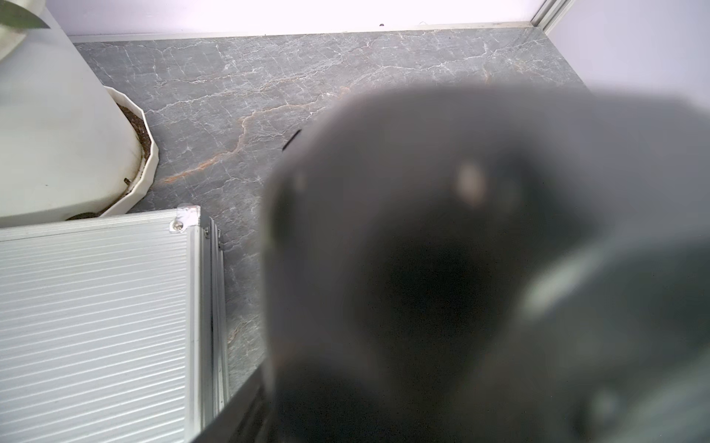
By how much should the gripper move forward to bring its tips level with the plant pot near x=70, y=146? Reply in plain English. Along where the gripper points, the separation between its tips and the plant pot near x=70, y=146 is 11.8 centimetres.
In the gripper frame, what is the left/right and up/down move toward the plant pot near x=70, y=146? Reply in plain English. To line the gripper up with the plant pot near x=70, y=146 in its own frame, it should move 20.5 centimetres to the left and 5.1 centimetres up.
